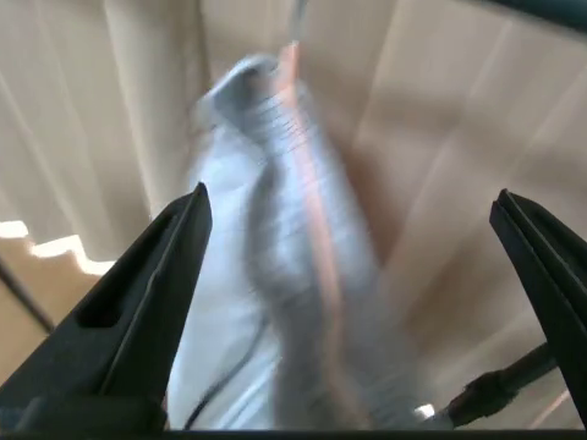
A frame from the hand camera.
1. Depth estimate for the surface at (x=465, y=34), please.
32.5 centimeters
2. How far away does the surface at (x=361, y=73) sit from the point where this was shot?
38.3 centimeters
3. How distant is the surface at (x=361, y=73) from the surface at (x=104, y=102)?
34.1 centimeters
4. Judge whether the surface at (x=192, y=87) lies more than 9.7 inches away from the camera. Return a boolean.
true
